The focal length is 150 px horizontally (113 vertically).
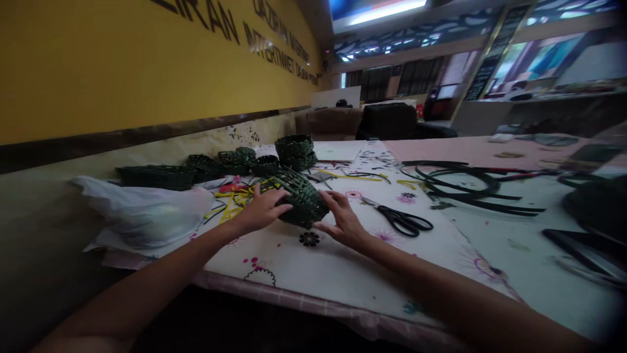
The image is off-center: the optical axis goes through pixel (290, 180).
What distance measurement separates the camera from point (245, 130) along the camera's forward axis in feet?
3.734

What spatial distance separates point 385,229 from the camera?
0.381m

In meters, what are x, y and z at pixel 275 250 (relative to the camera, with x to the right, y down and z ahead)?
(-0.035, 0.222, 0.362)

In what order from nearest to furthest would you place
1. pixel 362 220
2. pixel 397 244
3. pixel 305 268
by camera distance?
pixel 305 268
pixel 397 244
pixel 362 220

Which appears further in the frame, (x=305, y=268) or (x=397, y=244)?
(x=397, y=244)

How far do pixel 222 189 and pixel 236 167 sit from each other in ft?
0.517

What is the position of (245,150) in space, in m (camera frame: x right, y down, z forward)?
(-0.285, -0.249, 0.989)

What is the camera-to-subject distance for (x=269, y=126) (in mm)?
1492

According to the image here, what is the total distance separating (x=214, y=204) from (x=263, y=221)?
39.5 cm

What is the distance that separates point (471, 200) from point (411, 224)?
0.824 ft

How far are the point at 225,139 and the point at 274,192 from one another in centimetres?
87.0

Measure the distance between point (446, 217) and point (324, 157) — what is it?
617 mm

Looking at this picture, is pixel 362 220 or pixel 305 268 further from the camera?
pixel 362 220

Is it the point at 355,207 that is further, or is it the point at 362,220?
the point at 355,207

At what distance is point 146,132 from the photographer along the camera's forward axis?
1.806m

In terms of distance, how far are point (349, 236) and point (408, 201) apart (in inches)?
12.80

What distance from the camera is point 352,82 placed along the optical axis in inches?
167.54

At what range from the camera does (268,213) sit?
27.2 centimetres

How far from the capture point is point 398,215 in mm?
400

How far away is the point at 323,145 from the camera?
1093mm

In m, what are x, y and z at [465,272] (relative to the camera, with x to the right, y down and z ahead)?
(0.317, 0.220, 0.273)

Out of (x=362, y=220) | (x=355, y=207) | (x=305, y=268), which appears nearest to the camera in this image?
(x=305, y=268)

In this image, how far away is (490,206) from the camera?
42.4 cm
